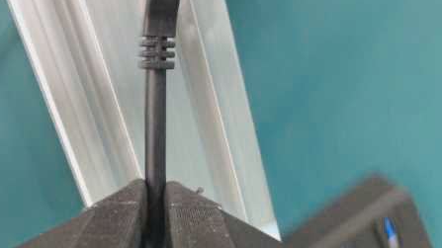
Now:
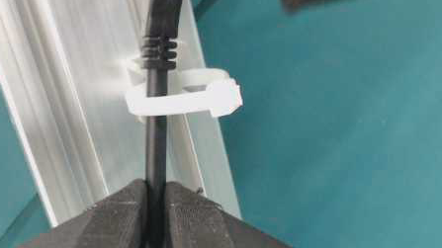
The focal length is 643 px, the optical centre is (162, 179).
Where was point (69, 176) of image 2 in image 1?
out of view
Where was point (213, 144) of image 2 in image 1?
out of view
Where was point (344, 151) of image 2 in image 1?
[353, 0]
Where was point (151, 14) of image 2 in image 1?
moved
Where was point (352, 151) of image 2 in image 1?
[362, 0]
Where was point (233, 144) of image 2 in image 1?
out of view
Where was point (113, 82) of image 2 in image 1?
out of view
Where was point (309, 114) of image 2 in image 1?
out of view
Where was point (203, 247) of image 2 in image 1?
on the gripper
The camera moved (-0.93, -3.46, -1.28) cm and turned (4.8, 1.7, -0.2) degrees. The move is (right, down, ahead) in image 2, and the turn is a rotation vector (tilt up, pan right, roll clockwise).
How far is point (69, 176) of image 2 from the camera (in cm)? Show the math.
Same point in image 1: out of view, so can't triangulate
Estimated depth ≈ 19.7 cm
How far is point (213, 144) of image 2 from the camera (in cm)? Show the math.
Same point in image 1: out of view, so can't triangulate
Estimated depth ≈ 20.9 cm
